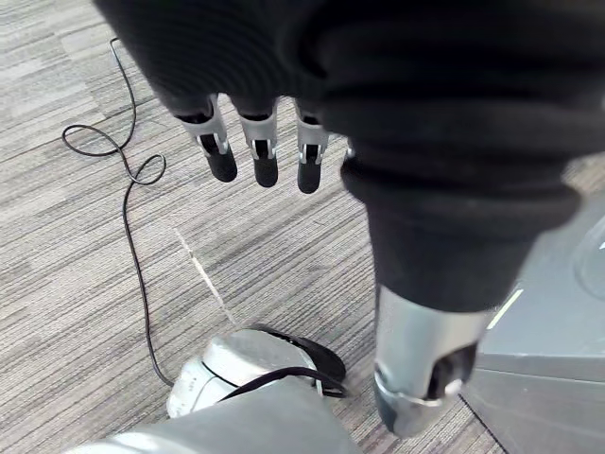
1. What's the camera's distance to the point at (39, 240)? Give it in centimetres. Roughly is fine. Don't use digits.
fifty-three centimetres
2. Give me the depth of the point at (92, 104). Give it in centimetres. Roughly is fine. Don't use digits.
sixty-five centimetres
3. I'd like the distance from the camera to the point at (182, 250). Give it in centimetres. Roughly is fine. Don't use digits.
fifty-six centimetres
